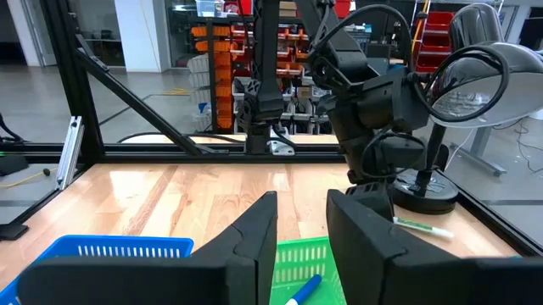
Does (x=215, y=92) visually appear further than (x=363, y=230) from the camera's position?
Yes

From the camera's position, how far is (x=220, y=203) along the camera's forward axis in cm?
47.6

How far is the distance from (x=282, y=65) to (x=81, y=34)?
1.722m

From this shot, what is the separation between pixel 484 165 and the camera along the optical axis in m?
2.506

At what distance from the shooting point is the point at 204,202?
18.90 inches

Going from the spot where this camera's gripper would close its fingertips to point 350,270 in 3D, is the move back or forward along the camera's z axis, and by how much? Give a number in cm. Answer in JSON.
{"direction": "back", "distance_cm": 2.9}

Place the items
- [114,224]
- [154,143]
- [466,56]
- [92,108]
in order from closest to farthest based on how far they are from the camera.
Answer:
[466,56] < [114,224] < [92,108] < [154,143]

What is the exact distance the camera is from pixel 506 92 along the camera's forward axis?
306mm

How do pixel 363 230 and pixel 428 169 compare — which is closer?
pixel 363 230

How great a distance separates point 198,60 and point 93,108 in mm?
2096

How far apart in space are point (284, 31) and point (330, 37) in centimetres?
181.0

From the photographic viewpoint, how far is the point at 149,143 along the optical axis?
658 mm

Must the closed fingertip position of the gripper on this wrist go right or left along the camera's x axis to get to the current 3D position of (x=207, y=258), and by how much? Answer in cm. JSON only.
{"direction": "left", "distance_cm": 2.4}

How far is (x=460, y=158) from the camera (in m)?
2.701

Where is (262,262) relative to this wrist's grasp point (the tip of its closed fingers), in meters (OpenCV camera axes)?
(-0.013, 0.008, -0.043)

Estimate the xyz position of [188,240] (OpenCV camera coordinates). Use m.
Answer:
(-0.094, 0.096, 0.306)

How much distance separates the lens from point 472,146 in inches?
107.51

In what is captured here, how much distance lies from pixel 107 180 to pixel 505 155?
3496 mm

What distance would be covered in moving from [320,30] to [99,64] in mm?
424

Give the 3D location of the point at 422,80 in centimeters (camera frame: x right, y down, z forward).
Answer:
(17.5, -8.8, 32.2)

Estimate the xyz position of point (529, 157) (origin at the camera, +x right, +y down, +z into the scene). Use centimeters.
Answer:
(258.7, 2.9, 276.3)

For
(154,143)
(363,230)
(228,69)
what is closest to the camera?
(363,230)

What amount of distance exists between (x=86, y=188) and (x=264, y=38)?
0.433m

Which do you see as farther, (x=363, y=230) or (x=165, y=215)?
(x=165, y=215)

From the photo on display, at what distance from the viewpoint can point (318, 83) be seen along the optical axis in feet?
1.227

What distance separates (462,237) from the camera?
41.0 centimetres

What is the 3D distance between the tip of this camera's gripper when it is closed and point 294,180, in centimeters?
45.1
